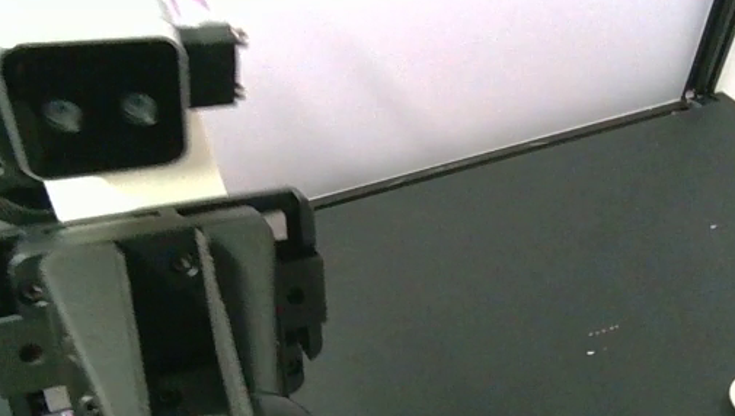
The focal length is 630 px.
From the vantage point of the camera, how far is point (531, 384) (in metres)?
0.518

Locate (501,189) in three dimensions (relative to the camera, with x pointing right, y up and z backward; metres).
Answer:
(0.152, 0.020, -0.709)

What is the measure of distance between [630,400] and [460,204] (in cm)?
27.8

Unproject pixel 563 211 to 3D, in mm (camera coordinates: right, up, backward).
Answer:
(215, -4, -678)

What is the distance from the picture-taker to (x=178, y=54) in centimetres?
15.7

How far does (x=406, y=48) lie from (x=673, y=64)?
411 millimetres

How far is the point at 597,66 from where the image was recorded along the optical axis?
32.23 inches

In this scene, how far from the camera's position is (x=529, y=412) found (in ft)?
1.638

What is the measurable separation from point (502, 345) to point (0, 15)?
48.0 centimetres

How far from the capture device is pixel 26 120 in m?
0.148

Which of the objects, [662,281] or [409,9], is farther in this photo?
[409,9]

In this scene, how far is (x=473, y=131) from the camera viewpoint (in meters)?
0.817

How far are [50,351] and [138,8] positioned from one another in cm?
10.0

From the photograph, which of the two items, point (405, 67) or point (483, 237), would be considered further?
point (405, 67)

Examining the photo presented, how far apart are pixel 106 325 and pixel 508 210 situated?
571 mm

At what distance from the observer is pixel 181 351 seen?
0.606 feet

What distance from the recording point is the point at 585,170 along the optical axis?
0.728 meters

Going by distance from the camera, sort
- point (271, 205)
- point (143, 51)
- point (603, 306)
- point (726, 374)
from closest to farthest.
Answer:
point (143, 51)
point (271, 205)
point (726, 374)
point (603, 306)

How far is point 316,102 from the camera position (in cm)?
71.1

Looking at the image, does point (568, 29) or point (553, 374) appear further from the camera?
point (568, 29)

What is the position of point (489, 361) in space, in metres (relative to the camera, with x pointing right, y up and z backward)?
(0.107, -0.134, -0.539)

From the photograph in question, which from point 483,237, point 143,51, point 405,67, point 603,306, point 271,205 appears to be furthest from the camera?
point 405,67

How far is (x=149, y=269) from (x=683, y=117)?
2.595 ft
